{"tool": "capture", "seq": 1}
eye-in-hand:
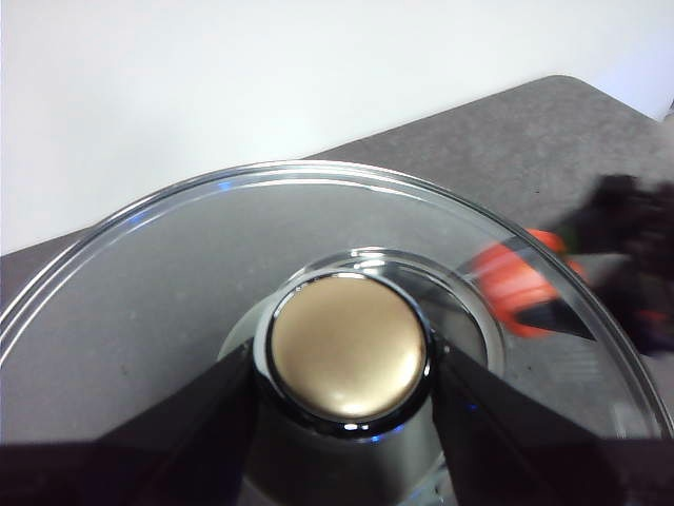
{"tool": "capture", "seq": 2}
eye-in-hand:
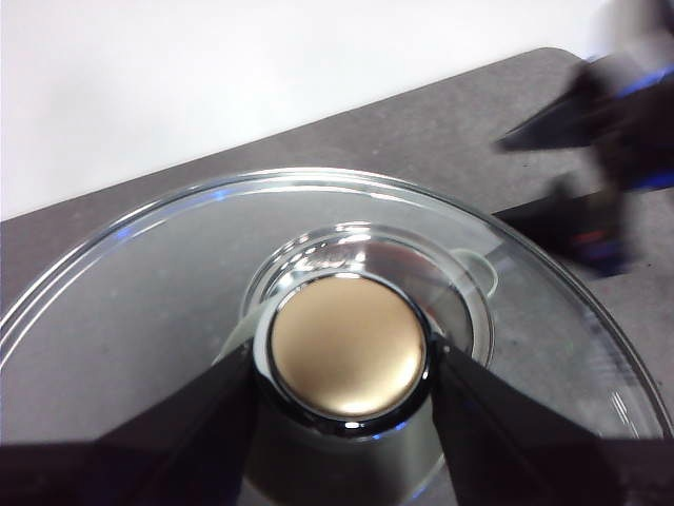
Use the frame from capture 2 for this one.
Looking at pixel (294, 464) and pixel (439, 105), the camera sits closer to pixel (294, 464).
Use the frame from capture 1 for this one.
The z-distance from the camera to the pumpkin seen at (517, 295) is 0.202 meters.
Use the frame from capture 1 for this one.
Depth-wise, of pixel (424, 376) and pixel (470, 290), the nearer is pixel (424, 376).
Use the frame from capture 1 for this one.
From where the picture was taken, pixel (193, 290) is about 0.193 meters away.
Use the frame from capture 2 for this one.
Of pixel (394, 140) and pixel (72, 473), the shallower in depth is pixel (72, 473).
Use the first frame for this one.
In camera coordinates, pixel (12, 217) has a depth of 0.703 meters.
